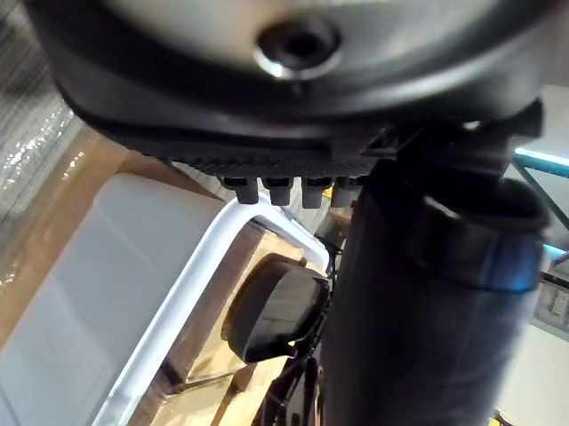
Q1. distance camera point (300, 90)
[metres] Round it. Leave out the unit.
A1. 0.05

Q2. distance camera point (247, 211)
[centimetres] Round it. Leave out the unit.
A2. 30

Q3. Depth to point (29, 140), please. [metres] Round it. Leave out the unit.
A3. 0.49

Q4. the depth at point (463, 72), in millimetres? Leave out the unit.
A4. 40

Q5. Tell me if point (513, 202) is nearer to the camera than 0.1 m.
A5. yes

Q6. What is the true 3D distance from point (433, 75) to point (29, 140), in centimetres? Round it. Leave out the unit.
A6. 71

